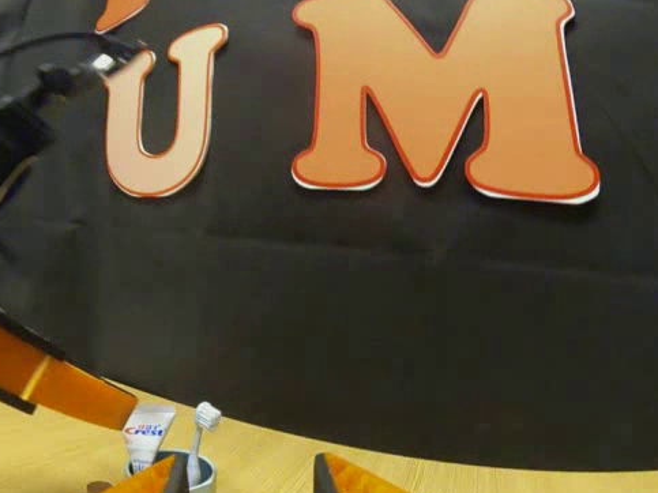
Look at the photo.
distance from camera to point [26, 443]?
About 0.405 metres.

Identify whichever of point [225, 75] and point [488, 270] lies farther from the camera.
Point [225, 75].

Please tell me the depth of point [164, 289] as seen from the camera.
About 0.650 metres.

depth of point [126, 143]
About 0.663 metres.

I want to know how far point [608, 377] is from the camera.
About 0.415 metres.

